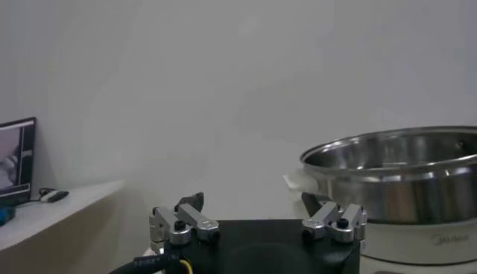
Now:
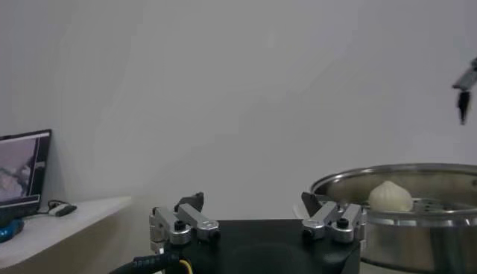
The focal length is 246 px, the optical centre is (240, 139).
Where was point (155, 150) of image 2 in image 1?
[144, 132]
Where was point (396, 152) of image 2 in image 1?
[384, 121]
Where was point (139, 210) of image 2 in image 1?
[132, 194]
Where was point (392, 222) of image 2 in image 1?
[378, 180]
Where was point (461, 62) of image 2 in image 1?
[446, 27]
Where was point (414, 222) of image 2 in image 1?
[398, 177]
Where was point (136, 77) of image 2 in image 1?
[119, 58]
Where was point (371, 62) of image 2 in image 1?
[357, 32]
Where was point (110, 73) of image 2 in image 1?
[91, 55]
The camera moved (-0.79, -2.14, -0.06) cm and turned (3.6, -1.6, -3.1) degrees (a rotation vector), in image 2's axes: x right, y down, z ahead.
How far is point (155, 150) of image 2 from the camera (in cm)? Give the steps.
Same point in image 1: (144, 132)
Lens distortion: small
Without the rotation = (144, 132) rotated by (-3.6, 1.6, 3.1) degrees = (152, 143)
Disparity in y = 143 - 150 = -7 px, too small to triangulate
Estimated depth ~ 70.6 cm
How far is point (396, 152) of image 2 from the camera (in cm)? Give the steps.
Same point in image 1: (384, 121)
Lens distortion: small
Without the rotation = (384, 121) rotated by (-3.6, 1.6, 3.1) degrees = (393, 144)
Disparity in y = 144 - 152 = -8 px, too small to triangulate
Estimated depth ~ 67.6 cm
